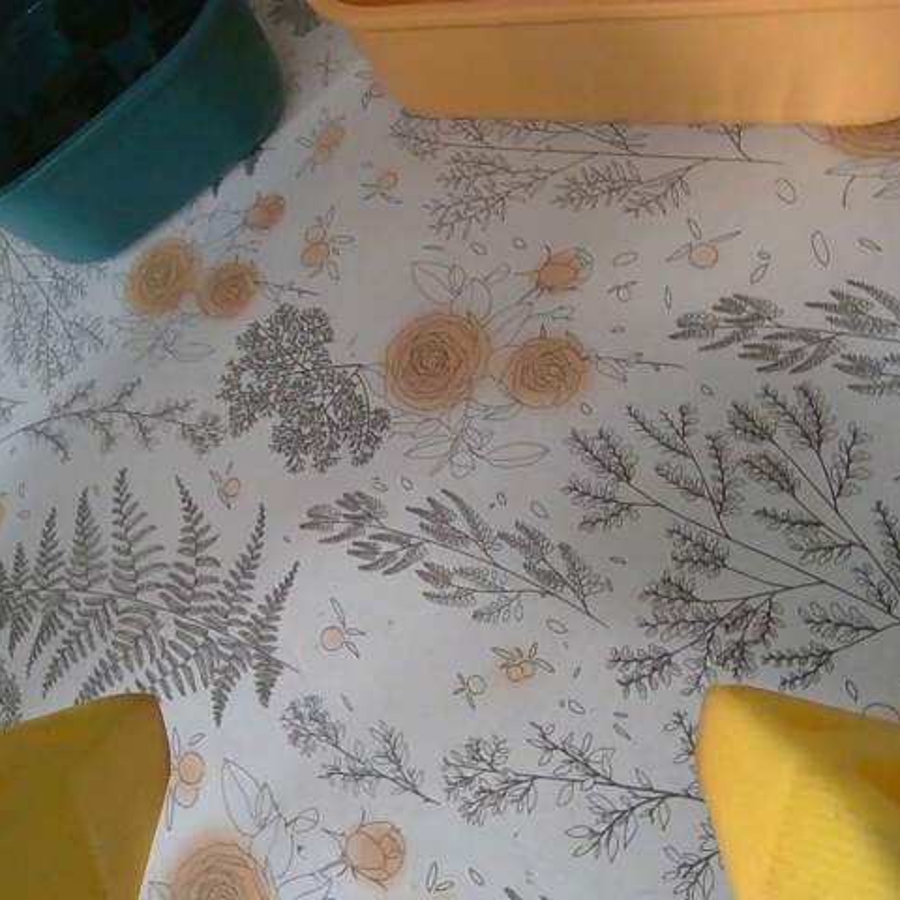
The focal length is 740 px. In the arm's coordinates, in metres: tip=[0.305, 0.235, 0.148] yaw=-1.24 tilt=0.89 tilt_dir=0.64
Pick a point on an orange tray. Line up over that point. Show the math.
Orange tray: pixel (587, 60)
Where the gripper would land: (594, 741)
Gap right in the image ≈ 0.027 m
Gap up in the image ≈ 0.203 m
Image right, in the arm's axes = (cos(yaw), sin(yaw)) = (cos(-1.24), sin(-1.24)) = (0.325, -0.946)
Image up, in the arm's axes = (-sin(yaw), cos(yaw)) = (0.946, 0.325)
Move = gap right × image right + gap up × image up = 0.027 × (0.325, -0.946) + 0.203 × (0.946, 0.325) = (0.201, 0.040) m
Goal = tip + move = (0.305, 0.235) + (0.201, 0.040) = (0.506, 0.275) m
Distance to move = √(0.201² + 0.040²) = 0.205 m
Lined up before the move (within 0.02 m)? 0.205 ≥ 0.02, so no
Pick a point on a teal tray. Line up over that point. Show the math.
Teal tray: pixel (203, 107)
Where the gripper would land: (594, 741)
Gap right in the image ≈ -0.125 m
Gap up in the image ≈ 0.242 m
Image right, in the arm's axes = (cos(yaw), sin(yaw)) = (cos(-1.24), sin(-1.24)) = (0.325, -0.946)
Image up, in the arm's axes = (-sin(yaw), cos(yaw)) = (0.946, 0.325)
Move = gap right × image right + gap up × image up = -0.125 × (0.325, -0.946) + 0.242 × (0.946, 0.325) = (0.188, 0.197) m
Goal = tip + move = (0.305, 0.235) + (0.188, 0.197) = (0.493, 0.432) m
Distance to move = √(0.188² + 0.197²) = 0.272 m
Lined up before the move (within 0.02 m)? 0.272 ≥ 0.02, so no
